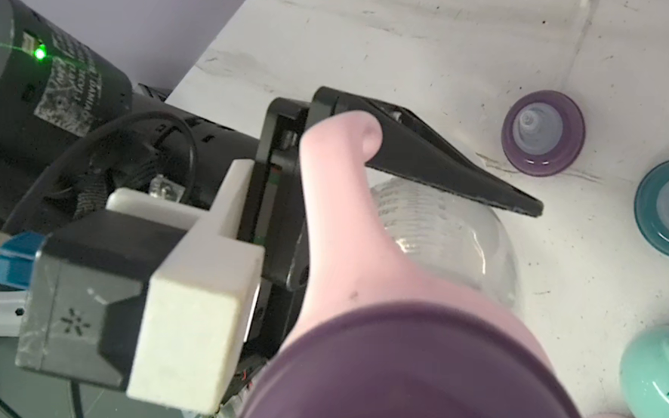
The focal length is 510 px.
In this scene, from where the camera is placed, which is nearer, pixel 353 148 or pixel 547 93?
pixel 353 148

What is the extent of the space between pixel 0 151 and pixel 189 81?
52.4 cm

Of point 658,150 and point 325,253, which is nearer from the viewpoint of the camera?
point 325,253

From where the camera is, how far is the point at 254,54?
62.1cm

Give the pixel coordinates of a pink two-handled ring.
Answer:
[339,220]

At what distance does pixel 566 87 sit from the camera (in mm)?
403

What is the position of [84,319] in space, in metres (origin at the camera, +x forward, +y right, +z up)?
(0.121, -0.053, -0.022)

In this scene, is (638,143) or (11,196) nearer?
(11,196)

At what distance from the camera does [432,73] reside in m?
0.48

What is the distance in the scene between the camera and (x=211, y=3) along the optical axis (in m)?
0.67

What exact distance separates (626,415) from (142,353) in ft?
1.14

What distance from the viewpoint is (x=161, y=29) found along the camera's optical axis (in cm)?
66.6

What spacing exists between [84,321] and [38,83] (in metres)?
0.09

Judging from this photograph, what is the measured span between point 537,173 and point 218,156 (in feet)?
0.91

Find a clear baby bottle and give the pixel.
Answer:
[442, 244]

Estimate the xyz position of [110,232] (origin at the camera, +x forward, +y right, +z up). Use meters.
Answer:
(0.128, -0.051, -0.005)

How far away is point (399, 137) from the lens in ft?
0.57

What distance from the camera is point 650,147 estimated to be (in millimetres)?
360

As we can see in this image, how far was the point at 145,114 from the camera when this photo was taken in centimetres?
20.7
